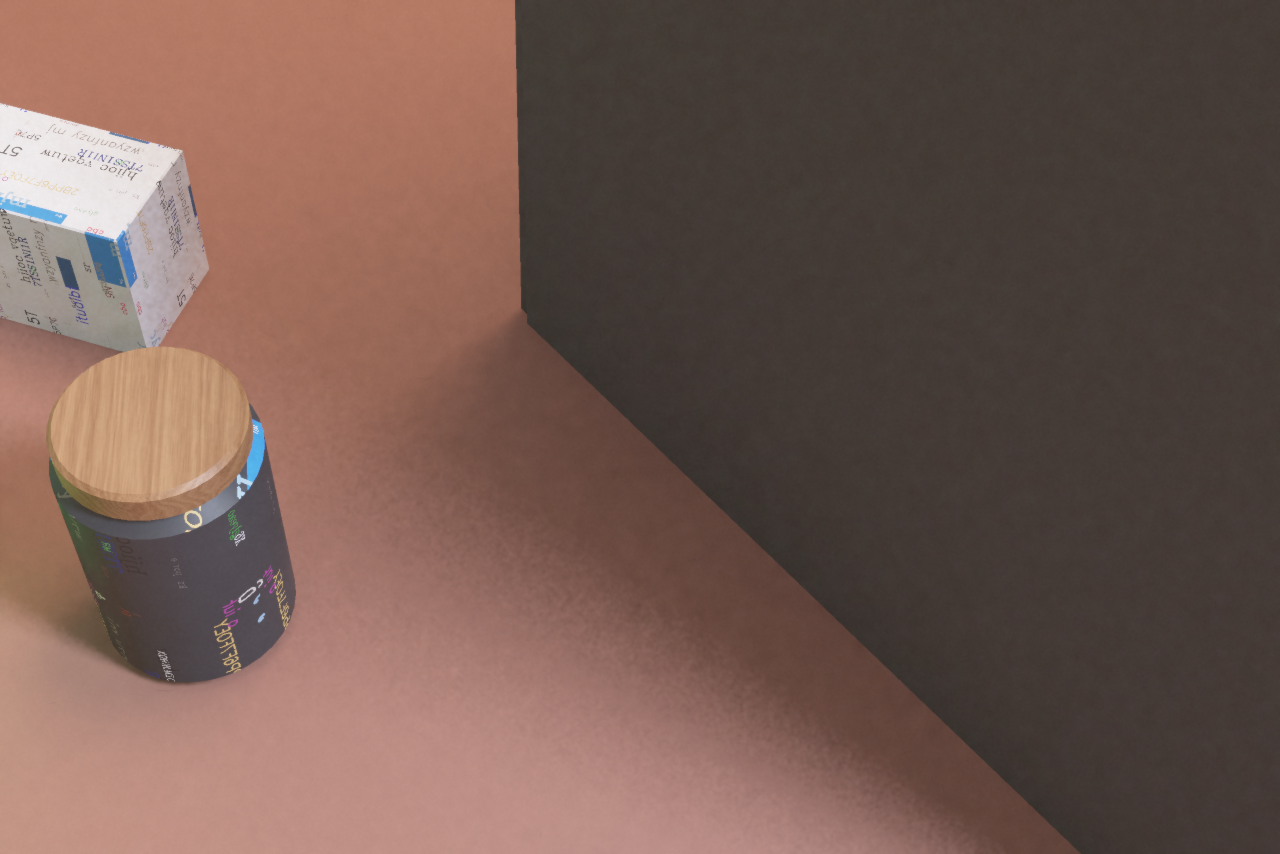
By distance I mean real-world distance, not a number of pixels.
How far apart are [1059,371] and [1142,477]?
0.040 metres

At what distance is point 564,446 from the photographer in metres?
0.778

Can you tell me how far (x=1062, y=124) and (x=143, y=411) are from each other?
1.103 ft

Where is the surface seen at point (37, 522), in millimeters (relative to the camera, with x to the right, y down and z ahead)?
(-257, 41, 741)

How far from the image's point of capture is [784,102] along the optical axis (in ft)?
1.881

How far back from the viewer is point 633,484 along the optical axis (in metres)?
0.766

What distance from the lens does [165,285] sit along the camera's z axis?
0.794 metres

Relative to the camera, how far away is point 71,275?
0.767 m

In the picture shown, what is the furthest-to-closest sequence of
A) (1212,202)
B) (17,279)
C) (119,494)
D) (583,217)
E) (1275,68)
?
1. (17,279)
2. (583,217)
3. (119,494)
4. (1212,202)
5. (1275,68)

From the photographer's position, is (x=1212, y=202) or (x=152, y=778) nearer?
(x=1212, y=202)

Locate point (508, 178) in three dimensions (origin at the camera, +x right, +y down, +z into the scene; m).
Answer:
(-0.067, -0.126, 0.882)

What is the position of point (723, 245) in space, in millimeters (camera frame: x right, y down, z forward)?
(31, -68, 648)

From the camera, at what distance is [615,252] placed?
2.355 ft

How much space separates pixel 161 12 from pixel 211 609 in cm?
43.1

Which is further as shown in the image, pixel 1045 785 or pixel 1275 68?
pixel 1045 785

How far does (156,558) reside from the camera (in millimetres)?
621

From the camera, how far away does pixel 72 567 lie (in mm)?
728

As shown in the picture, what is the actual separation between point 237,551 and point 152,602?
0.038 meters

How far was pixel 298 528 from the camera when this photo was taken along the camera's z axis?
2.443ft

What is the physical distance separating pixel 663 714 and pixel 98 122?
0.444 metres

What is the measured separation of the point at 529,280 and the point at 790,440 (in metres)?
0.174

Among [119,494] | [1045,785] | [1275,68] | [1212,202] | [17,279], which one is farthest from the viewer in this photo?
[17,279]
